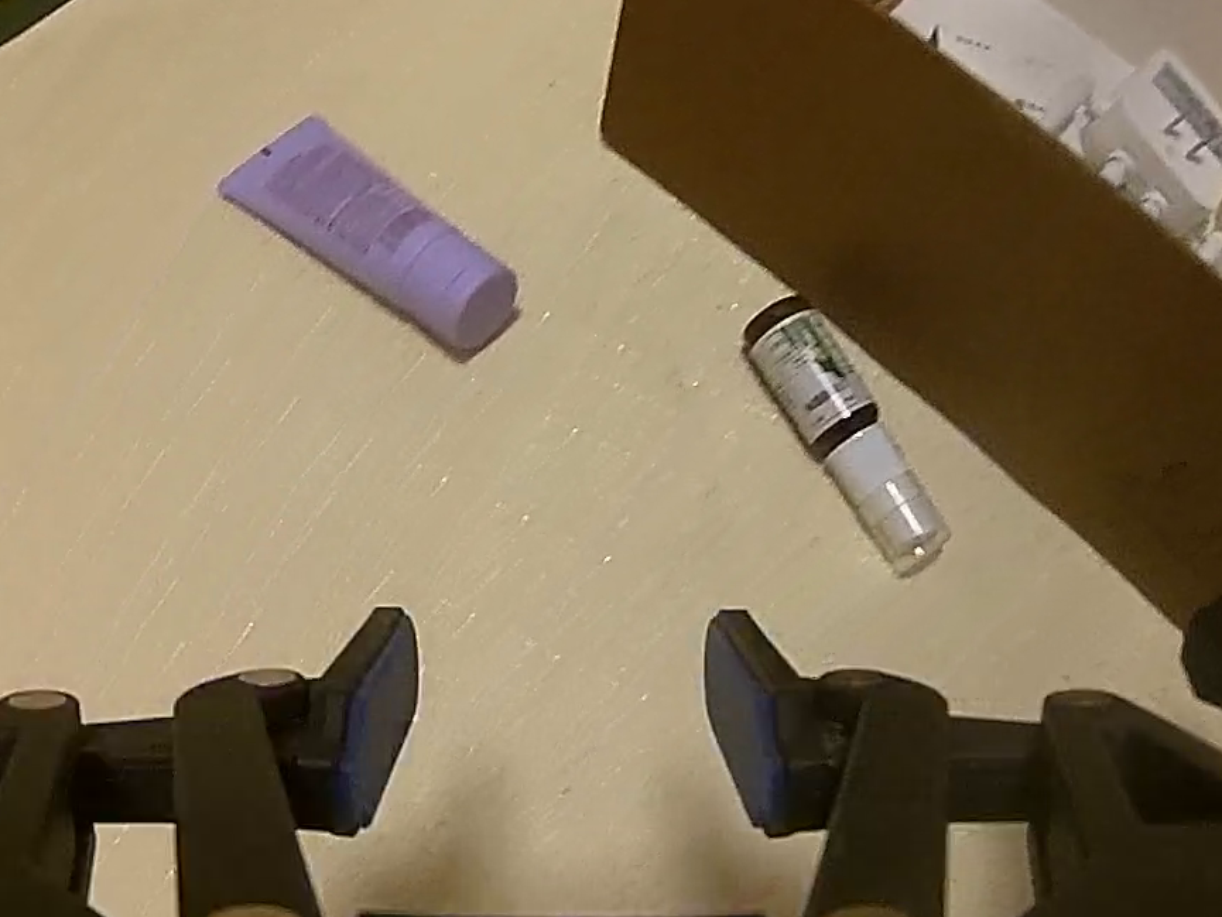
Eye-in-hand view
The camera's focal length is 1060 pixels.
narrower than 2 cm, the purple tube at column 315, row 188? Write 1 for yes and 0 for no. 0
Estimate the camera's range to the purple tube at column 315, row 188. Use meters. 0.333 m
